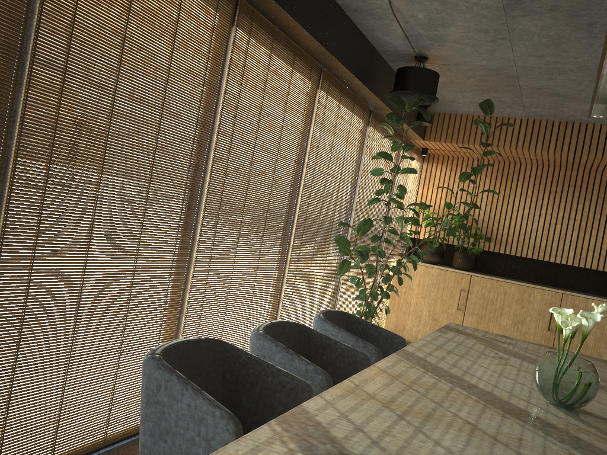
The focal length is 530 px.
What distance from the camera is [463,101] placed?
6851 millimetres

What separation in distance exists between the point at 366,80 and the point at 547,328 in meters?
4.48

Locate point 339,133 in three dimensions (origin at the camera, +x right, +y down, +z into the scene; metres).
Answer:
(0.38, -1.00, 5.58)

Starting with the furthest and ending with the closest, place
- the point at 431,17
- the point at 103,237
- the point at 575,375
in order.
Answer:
the point at 431,17 > the point at 103,237 > the point at 575,375

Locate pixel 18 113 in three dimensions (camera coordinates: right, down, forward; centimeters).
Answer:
(-130, -52, 240)

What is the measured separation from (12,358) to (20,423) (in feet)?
1.24

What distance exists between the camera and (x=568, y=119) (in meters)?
6.84

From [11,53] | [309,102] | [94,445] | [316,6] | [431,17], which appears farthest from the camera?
[309,102]

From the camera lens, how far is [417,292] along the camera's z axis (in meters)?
8.15

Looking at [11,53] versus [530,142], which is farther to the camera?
[530,142]

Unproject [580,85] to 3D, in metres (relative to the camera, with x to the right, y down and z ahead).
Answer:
(2.88, -1.48, 5.48)

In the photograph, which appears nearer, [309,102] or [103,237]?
[103,237]

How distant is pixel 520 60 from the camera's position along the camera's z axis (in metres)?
5.08

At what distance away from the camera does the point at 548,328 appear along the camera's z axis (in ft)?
23.8

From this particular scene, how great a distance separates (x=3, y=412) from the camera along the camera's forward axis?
2559 mm

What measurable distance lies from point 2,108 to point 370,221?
4112 millimetres

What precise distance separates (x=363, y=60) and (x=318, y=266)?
2173 mm

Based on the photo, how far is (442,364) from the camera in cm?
304

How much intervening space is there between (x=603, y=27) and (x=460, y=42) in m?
1.21

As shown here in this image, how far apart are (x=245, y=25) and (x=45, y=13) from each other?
1.64 metres

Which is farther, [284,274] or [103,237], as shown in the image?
[284,274]

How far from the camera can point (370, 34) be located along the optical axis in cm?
510

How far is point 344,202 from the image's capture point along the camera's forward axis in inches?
238
